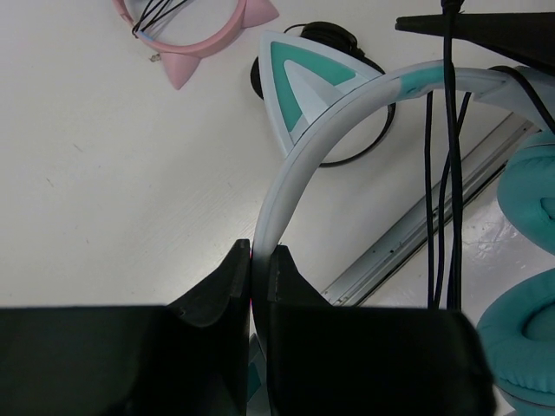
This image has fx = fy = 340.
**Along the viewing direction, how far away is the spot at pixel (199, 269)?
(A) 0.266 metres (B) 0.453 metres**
(B)

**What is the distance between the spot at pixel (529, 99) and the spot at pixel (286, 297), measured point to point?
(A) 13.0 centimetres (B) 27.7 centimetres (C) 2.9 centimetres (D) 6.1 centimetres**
(A)

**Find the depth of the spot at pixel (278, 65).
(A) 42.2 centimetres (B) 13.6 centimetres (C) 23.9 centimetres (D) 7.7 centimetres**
(B)

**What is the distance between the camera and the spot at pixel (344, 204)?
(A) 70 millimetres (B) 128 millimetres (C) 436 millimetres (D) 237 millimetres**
(C)

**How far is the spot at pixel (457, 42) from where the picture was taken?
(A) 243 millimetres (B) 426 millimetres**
(B)

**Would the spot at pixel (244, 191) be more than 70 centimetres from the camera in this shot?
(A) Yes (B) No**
(B)

